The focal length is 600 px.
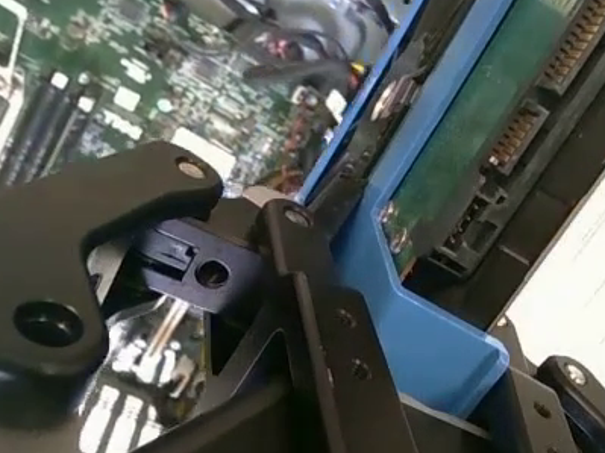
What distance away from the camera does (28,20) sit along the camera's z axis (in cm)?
42.0

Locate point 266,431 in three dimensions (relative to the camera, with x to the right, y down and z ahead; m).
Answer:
(-0.005, 0.026, 0.077)

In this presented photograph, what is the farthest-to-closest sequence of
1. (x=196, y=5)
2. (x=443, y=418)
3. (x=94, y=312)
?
1. (x=196, y=5)
2. (x=443, y=418)
3. (x=94, y=312)

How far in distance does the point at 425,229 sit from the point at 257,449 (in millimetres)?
59

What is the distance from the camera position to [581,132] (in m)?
0.106

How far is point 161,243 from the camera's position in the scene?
108 mm

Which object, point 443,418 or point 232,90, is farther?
point 232,90

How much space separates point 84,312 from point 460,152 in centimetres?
7.5

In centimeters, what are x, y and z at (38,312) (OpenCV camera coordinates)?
(-3.1, 1.0, 7.3)

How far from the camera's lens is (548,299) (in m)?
0.547

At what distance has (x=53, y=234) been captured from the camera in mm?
84

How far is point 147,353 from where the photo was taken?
501 millimetres

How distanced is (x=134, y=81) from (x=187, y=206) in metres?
0.355

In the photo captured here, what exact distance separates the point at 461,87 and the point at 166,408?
44.9cm

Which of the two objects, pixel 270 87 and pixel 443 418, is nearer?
pixel 443 418

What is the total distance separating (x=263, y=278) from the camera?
4.33 inches

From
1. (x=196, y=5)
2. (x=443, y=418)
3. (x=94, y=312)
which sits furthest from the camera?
(x=196, y=5)

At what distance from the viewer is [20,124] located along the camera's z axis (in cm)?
44.0

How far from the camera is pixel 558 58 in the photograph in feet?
0.347

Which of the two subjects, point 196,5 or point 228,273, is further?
point 196,5

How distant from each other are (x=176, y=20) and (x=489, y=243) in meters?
0.364

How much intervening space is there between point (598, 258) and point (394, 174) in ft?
1.588

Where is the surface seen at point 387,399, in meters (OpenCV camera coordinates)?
(0.011, 0.023, 0.079)
